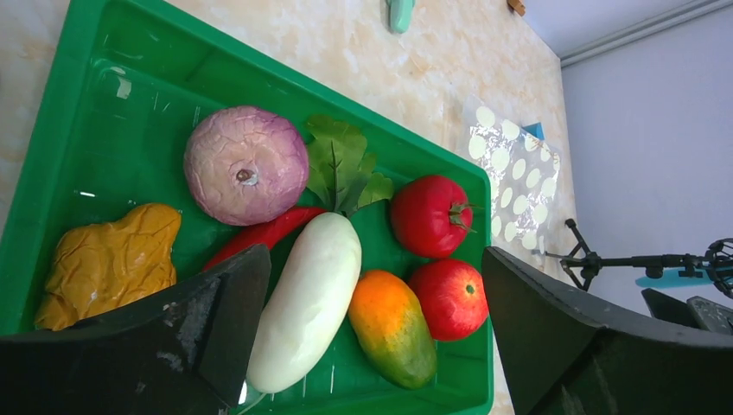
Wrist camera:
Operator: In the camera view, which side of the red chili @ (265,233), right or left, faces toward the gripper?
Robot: Right.
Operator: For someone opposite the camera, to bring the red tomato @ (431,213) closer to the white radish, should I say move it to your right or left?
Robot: Right.
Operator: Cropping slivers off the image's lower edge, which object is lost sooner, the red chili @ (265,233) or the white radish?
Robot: The white radish.
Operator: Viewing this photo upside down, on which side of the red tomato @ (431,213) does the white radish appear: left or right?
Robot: Right.
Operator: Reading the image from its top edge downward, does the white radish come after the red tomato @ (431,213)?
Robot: Yes.
